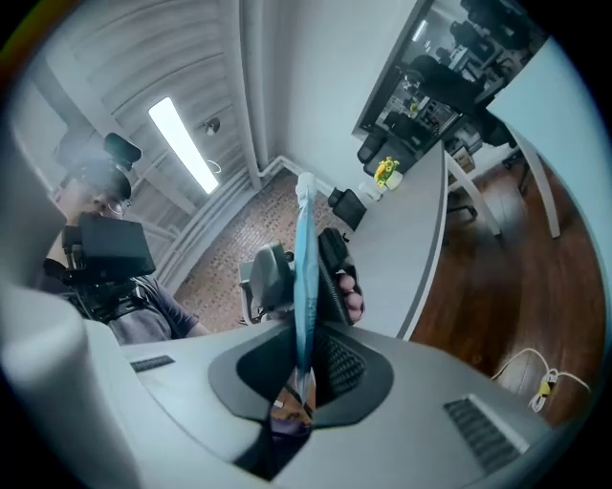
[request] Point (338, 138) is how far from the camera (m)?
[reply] I'd say 1.596 metres.
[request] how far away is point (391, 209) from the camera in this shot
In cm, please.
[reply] It's roughly 68.1 centimetres from the lens.
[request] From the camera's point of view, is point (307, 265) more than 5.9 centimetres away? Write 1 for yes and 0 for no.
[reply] 1
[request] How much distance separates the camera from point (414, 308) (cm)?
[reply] The depth is 24.5 centimetres.
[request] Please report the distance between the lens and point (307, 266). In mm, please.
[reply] I'd estimate 89 millimetres.
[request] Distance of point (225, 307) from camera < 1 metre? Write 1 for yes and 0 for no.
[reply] 0
